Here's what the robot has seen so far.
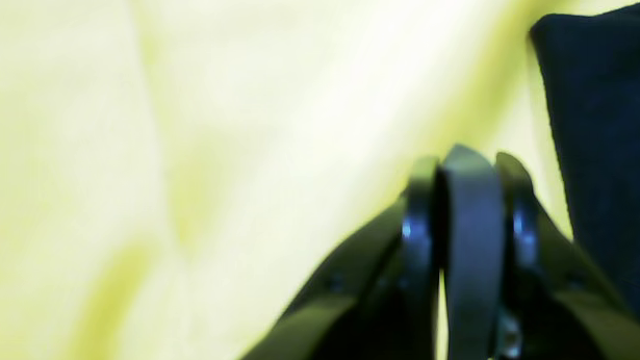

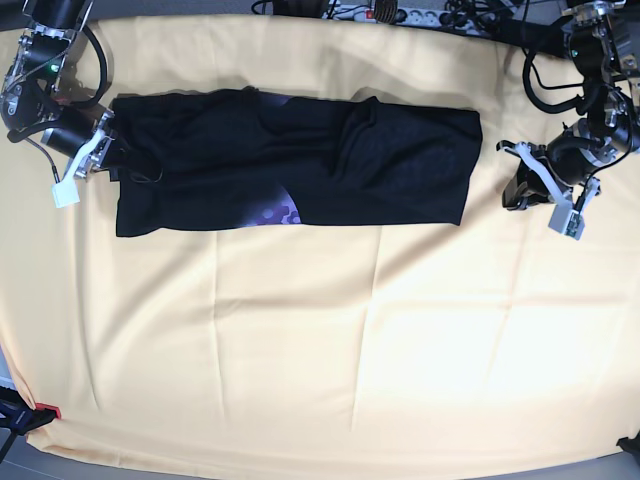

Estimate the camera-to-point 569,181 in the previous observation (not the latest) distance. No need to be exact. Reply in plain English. Point 569,181 in the previous observation (not the latest) is at a depth of 7 inches.
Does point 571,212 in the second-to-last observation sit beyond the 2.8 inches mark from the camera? Yes.
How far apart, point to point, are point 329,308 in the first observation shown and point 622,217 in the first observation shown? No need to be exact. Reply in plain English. The direct distance between point 329,308 in the first observation shown and point 622,217 in the first observation shown works out to 5 inches.
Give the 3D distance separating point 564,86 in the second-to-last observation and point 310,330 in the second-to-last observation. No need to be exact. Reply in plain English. The direct distance between point 564,86 in the second-to-last observation and point 310,330 in the second-to-last observation works out to 5 inches.
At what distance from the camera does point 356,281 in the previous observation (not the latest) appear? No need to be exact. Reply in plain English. Point 356,281 in the previous observation (not the latest) lies at roughly 3 inches from the camera.
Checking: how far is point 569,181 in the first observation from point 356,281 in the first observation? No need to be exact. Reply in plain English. The distance from point 569,181 in the first observation to point 356,281 in the first observation is 4 inches.
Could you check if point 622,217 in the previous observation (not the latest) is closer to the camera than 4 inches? No.
